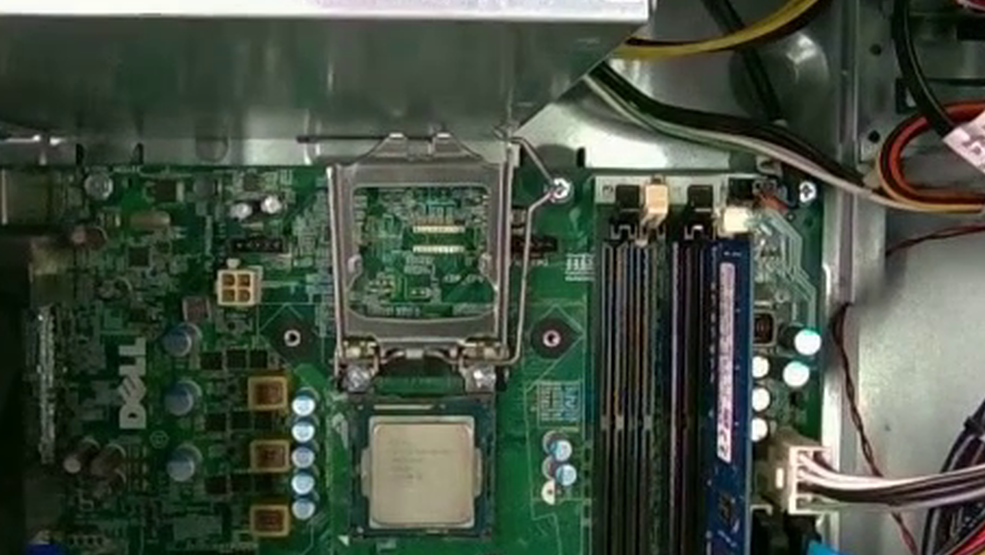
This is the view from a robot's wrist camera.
Input: Can I get the width of the cpu, in cm?
Output: 3.3
Input: Distance of the cpu @ (x=422, y=471) relative to the green board @ (x=161, y=358), in cm?
Output: 8.3
Input: How far into the scene is the cpu, counting from the camera, in cm?
Output: 24.9
Input: what depth is the green board at
Report lengths in cm.
Output: 25.2
